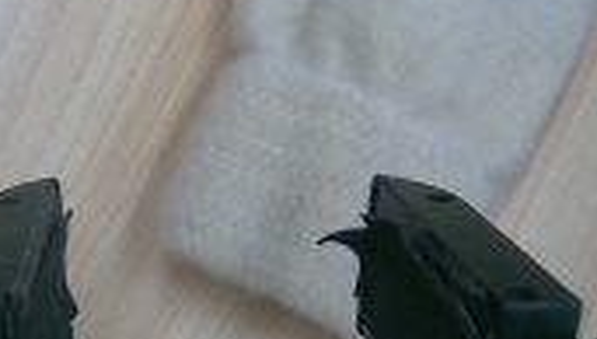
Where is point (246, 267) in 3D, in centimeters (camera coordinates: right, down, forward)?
(-1.2, 2.2, 16.6)

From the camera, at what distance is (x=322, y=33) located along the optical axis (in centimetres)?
18.7

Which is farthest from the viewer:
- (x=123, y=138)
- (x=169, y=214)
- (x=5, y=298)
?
(x=123, y=138)

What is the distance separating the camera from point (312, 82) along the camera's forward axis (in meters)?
0.18

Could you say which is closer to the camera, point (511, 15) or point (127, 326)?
point (127, 326)

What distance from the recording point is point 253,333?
0.600 ft

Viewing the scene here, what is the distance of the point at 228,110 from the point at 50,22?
5.5cm

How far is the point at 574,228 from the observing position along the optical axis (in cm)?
21.9

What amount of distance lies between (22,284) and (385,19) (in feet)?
0.42

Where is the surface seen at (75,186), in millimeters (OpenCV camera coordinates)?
(-55, 4, 182)

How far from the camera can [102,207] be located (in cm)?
18.2

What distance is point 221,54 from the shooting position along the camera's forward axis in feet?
0.67

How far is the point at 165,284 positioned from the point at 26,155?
4.7 cm

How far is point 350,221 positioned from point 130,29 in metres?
0.08

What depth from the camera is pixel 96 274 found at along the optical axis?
0.18m

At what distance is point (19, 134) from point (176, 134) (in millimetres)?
39

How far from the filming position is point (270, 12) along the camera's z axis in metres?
0.19

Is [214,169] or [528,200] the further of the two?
[528,200]

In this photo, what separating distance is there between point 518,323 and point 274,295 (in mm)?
91

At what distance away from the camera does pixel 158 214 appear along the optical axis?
0.558ft

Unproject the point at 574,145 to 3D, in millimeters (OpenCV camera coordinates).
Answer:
(74, -6, 227)

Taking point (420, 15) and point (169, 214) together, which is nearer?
point (169, 214)

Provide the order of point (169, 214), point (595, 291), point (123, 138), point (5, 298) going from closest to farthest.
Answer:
point (5, 298) → point (169, 214) → point (123, 138) → point (595, 291)
